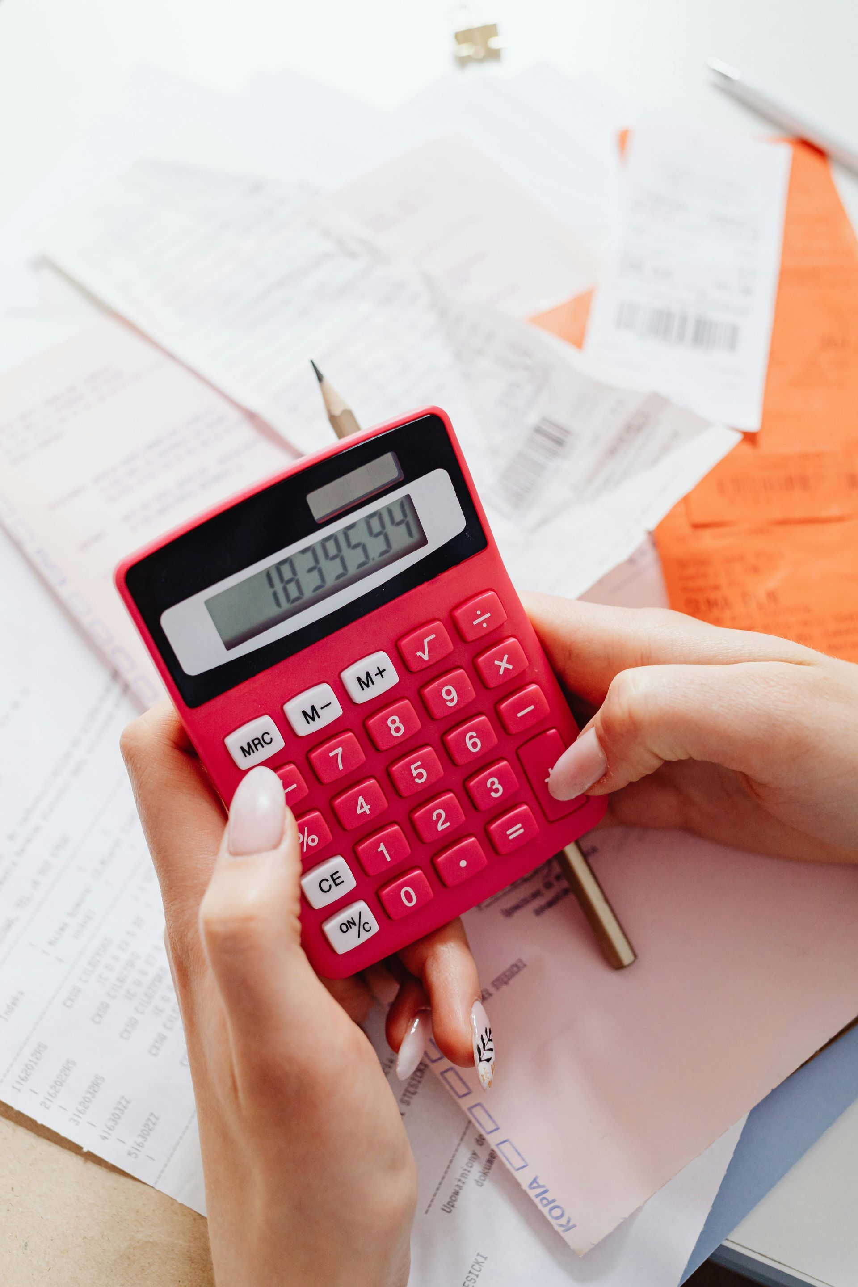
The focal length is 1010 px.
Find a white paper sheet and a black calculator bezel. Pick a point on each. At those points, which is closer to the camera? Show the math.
White paper sheet: pixel (695, 272), depth ≈ 43.5 cm
Black calculator bezel: pixel (277, 533), depth ≈ 27.5 cm
Depths: 27.5 < 43.5
Answer: black calculator bezel
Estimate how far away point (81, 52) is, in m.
0.46
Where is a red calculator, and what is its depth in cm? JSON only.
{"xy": [367, 682], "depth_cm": 28.6}
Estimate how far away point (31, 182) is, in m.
0.44
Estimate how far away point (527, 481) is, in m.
0.39
